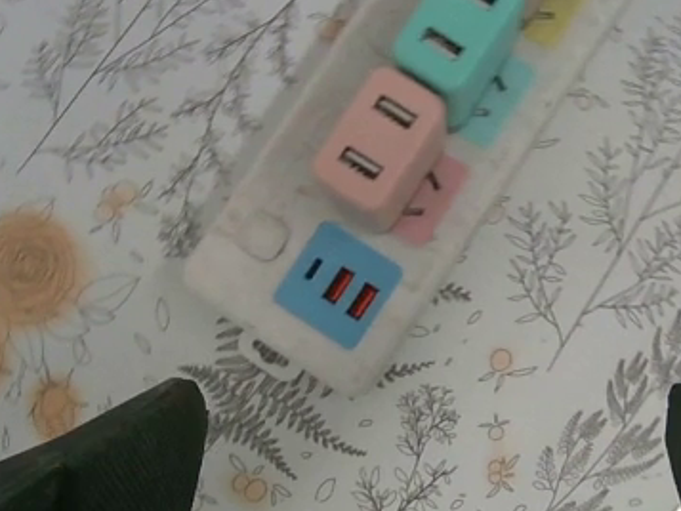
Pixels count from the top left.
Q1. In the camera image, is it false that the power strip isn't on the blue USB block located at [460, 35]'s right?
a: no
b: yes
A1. a

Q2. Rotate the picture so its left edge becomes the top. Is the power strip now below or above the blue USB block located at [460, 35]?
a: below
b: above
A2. b

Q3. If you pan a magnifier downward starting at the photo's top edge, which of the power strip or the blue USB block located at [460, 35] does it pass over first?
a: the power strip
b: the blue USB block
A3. b

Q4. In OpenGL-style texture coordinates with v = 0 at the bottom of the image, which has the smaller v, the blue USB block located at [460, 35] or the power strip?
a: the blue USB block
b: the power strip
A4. b

